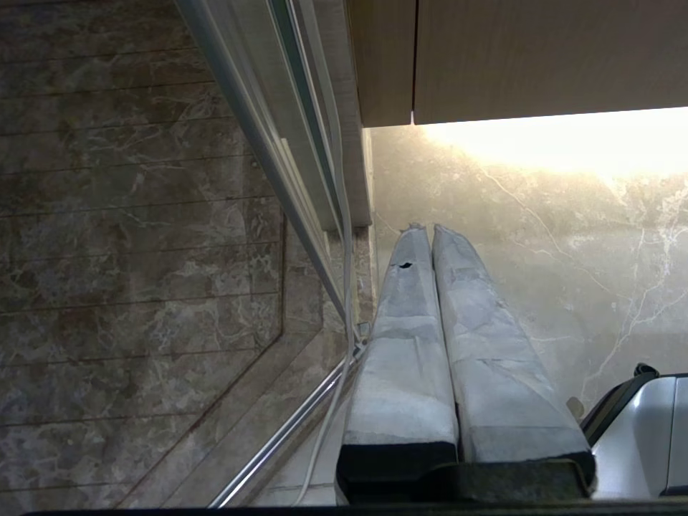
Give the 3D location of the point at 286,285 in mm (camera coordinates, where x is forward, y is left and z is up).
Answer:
(214, 26, -13)

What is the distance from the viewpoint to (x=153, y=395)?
0.203 metres

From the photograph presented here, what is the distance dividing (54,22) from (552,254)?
286 millimetres

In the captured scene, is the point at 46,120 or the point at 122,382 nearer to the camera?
the point at 122,382

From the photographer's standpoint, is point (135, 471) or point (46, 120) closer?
point (135, 471)

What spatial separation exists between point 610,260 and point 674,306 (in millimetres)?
32

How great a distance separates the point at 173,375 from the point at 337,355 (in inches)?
2.76

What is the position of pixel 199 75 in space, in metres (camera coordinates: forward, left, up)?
(0.254, 0.075, 0.095)

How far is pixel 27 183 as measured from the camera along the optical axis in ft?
0.787

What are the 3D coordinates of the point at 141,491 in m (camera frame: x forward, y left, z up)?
(0.191, 0.079, -0.092)

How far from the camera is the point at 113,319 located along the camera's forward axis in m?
0.215

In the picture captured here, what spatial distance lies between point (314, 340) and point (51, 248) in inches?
5.10

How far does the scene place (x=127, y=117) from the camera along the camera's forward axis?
0.817 feet

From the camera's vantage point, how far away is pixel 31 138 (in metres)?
0.248

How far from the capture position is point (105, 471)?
0.640 ft

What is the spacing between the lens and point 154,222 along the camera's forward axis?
0.752 ft

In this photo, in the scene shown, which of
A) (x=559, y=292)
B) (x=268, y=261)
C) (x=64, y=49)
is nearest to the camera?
(x=559, y=292)

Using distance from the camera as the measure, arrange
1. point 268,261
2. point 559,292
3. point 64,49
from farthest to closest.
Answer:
point 64,49, point 268,261, point 559,292

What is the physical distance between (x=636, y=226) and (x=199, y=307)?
0.633 ft

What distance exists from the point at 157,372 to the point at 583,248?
0.187 metres

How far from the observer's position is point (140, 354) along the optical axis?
0.209m

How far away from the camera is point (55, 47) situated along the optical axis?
26.6cm

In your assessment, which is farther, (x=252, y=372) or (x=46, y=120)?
(x=46, y=120)
